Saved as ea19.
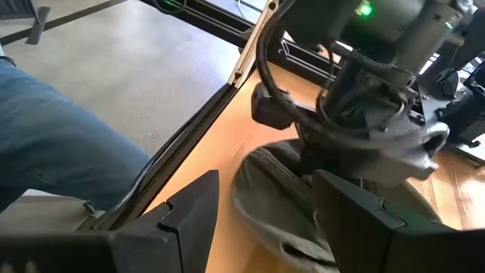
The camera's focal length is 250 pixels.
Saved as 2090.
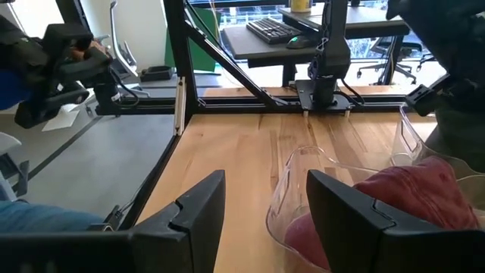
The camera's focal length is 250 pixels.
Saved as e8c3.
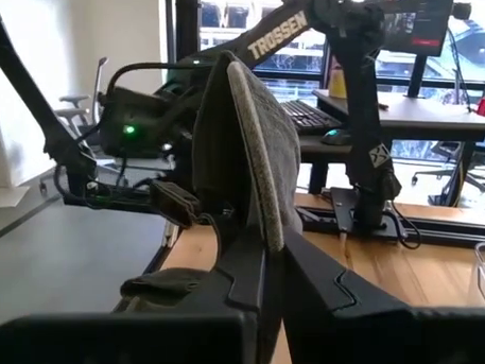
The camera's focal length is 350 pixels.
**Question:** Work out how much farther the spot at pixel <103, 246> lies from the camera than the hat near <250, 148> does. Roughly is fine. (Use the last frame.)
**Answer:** About 207 cm

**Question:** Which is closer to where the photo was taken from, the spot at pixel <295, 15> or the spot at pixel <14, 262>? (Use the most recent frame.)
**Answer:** The spot at pixel <295, 15>

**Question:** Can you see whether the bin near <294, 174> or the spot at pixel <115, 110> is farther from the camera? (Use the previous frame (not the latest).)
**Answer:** The spot at pixel <115, 110>

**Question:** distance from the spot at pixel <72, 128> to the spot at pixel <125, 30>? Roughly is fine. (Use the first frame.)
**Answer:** About 172 cm

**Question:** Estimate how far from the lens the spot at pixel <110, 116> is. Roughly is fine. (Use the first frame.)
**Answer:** About 128 cm

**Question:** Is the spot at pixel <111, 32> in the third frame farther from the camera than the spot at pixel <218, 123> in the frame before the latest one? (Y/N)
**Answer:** Y

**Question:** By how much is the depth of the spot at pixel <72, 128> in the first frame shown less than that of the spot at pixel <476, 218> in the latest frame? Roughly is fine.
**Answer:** 32 cm

